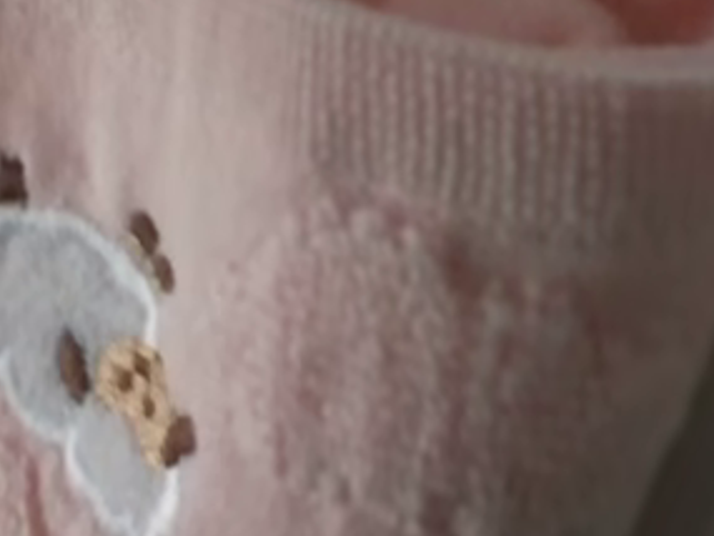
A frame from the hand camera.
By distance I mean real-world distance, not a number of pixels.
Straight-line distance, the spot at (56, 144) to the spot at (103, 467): 3.4 centimetres.
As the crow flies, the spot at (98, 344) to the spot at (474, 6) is 5.6 centimetres.
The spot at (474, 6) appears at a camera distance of 13.1 centimetres.
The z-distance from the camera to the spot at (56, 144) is 15.8 centimetres.
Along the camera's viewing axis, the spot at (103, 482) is 16.2 centimetres out.
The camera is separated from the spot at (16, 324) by 16.8 centimetres.
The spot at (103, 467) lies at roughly 16.2 centimetres from the camera.
